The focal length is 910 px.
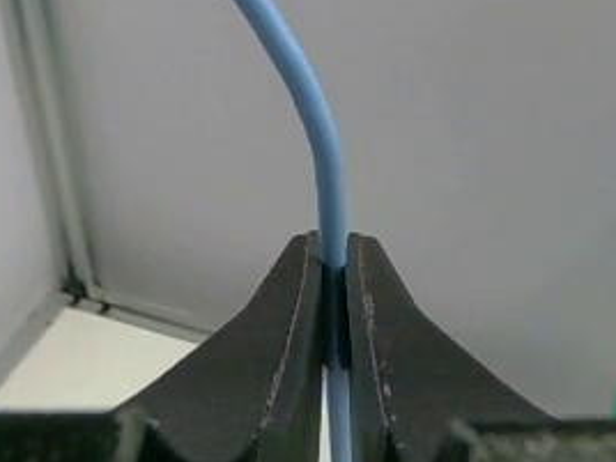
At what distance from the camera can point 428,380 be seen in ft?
0.288

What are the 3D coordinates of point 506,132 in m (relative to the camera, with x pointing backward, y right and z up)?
(-0.608, 0.136, 0.068)

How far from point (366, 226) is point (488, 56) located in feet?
0.599

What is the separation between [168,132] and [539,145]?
0.966 feet

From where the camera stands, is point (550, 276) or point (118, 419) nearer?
point (118, 419)

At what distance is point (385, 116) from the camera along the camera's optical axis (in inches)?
25.10

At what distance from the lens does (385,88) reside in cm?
62.4

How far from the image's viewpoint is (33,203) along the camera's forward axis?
0.776 metres

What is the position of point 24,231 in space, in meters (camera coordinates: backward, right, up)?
(-0.770, -0.238, 0.001)

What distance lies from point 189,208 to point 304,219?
0.345 ft

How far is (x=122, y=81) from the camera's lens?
2.333ft

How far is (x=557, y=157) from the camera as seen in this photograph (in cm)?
60.5

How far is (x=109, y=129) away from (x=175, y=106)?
74mm

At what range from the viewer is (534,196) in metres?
0.631

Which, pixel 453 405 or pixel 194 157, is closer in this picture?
pixel 453 405

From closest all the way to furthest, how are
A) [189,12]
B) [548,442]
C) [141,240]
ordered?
[548,442], [189,12], [141,240]

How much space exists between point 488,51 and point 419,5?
0.054 metres

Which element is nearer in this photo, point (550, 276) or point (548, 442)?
point (548, 442)

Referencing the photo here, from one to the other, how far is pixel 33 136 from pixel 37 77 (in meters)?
0.057

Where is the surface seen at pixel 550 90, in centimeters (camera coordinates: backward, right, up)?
(-57.7, 15.8, 9.2)

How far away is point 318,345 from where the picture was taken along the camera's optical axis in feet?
0.375

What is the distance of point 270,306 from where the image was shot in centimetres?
11.2

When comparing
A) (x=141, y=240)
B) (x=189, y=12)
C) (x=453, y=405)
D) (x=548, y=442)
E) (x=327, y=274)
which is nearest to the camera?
(x=548, y=442)
